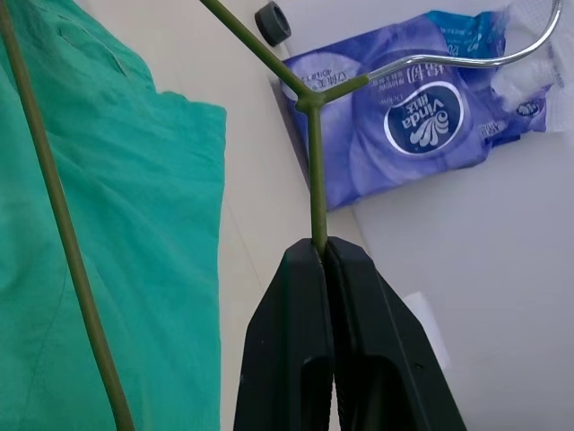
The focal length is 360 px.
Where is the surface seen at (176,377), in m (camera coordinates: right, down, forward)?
(-0.062, 0.093, 0.200)

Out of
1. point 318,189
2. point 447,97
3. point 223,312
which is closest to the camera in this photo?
point 318,189

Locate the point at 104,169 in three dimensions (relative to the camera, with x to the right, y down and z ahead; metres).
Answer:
(-0.107, -0.027, 0.208)

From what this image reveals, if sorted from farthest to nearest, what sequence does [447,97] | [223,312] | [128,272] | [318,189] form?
1. [447,97]
2. [223,312]
3. [128,272]
4. [318,189]

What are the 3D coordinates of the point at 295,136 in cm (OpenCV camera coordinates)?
(1.8, -11.9, 54.1)

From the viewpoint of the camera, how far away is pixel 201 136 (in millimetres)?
316

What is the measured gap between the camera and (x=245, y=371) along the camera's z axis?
0.199ft

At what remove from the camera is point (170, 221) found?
24.3cm

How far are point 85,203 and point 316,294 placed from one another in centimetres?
16.6

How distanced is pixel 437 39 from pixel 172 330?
53.6 cm

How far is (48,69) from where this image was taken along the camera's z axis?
19.9cm

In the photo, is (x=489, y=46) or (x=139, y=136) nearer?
(x=139, y=136)

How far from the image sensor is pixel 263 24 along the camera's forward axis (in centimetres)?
56.8

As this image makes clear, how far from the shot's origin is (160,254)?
219 mm

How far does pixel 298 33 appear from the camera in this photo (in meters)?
0.662

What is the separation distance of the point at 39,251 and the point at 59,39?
0.469ft

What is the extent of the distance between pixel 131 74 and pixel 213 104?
96 mm

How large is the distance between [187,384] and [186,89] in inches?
9.73

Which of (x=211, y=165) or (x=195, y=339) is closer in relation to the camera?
(x=195, y=339)

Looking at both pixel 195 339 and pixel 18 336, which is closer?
pixel 18 336

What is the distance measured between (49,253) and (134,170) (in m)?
0.092

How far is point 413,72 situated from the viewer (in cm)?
51.4

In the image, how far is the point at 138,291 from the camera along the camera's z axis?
0.640 ft
